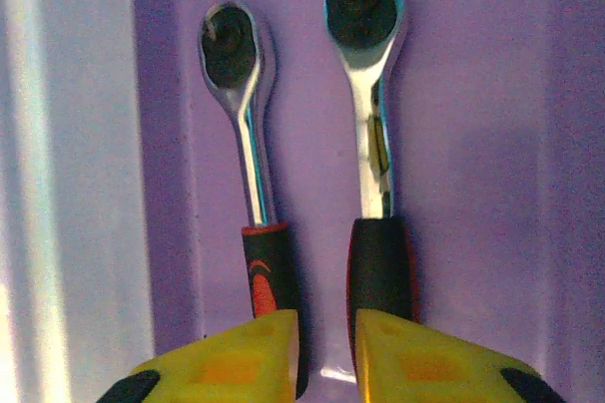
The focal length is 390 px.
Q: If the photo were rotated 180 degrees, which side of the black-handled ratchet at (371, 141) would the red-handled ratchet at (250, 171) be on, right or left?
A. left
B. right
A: B
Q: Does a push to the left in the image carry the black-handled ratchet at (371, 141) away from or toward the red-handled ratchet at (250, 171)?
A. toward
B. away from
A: A
